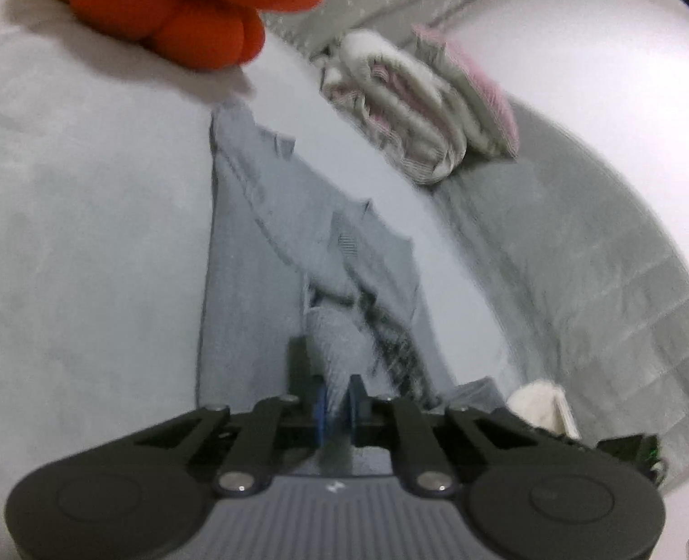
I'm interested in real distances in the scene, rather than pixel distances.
pixel x=59, y=227 to pixel x=286, y=130 dist:
34.1 cm
distance pixel x=405, y=294 to pixel x=586, y=195:
87.8 cm
pixel x=170, y=281 vs pixel x=324, y=100 nearer camera:
pixel x=170, y=281
farther one between pixel x=586, y=195 and pixel x=286, y=130:
pixel x=586, y=195
